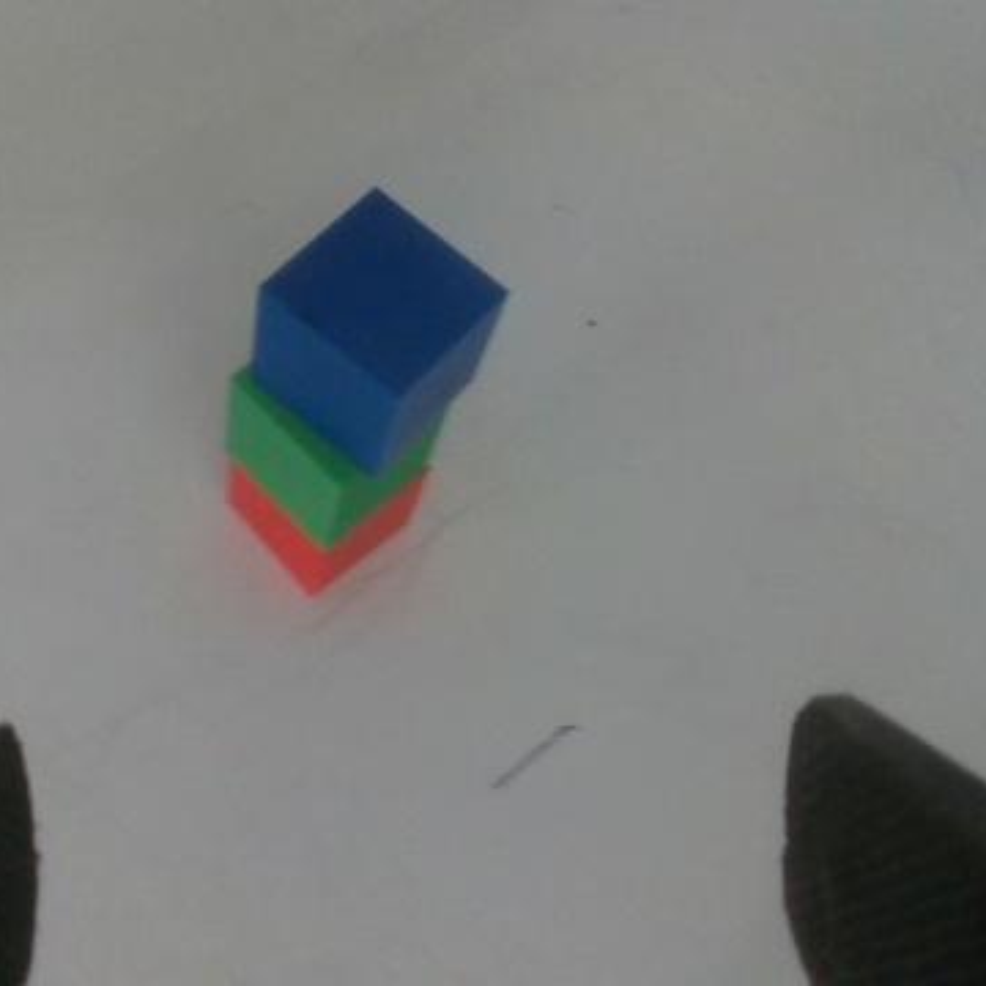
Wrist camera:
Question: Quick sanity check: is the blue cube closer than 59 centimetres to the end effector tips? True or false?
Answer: true

